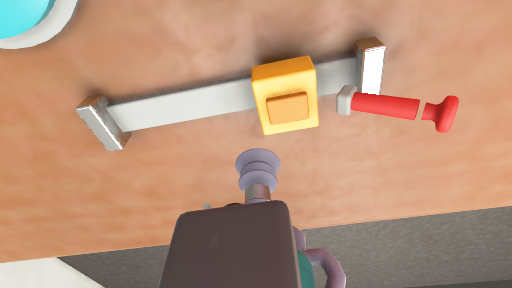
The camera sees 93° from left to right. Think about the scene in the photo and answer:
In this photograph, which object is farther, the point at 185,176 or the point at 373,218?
the point at 373,218

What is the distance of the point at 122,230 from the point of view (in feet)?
1.454

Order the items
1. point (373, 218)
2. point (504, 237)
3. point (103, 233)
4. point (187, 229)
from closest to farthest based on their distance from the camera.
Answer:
1. point (187, 229)
2. point (373, 218)
3. point (103, 233)
4. point (504, 237)

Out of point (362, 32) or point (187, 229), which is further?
point (362, 32)

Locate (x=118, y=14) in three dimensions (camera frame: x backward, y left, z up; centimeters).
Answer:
(-21.4, 12.0, 11.3)

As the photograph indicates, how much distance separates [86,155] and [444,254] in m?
3.253

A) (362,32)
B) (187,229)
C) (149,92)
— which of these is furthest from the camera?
(149,92)

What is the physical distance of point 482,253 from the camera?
97.83 inches

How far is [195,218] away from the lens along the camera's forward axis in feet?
0.217

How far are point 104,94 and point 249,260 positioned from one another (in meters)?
0.277

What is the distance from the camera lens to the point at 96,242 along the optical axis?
0.471 metres

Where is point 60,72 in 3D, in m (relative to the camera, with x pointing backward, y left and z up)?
(-0.248, 0.198, 0.073)

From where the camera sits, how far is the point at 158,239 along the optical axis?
464 mm

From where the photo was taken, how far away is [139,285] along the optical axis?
3.009m

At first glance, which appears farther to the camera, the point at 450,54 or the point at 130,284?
the point at 130,284

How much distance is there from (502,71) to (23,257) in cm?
84.1

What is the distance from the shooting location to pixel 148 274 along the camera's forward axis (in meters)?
2.799

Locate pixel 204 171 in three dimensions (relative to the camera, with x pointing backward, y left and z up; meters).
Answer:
(-0.343, 0.072, -0.039)

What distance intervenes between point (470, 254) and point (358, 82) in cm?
330.5

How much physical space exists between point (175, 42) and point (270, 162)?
168 mm

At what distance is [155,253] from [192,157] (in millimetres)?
2578

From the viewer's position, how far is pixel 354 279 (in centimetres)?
290.4

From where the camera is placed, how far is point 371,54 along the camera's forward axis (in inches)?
8.23
